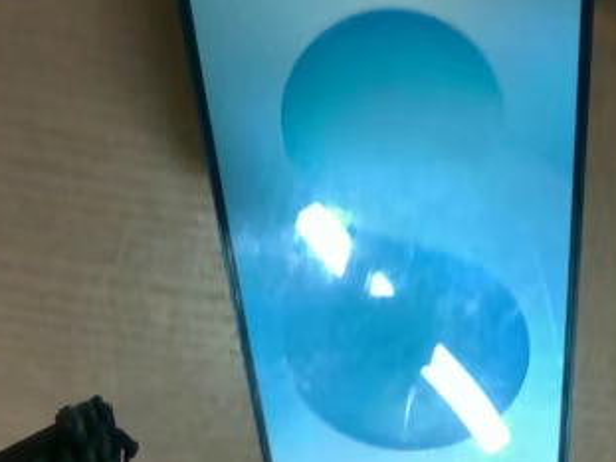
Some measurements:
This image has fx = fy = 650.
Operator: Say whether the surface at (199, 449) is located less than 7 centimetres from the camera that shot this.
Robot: no
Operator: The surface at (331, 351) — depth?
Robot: 14.8 centimetres
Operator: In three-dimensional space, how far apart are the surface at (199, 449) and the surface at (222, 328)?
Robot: 3.8 centimetres
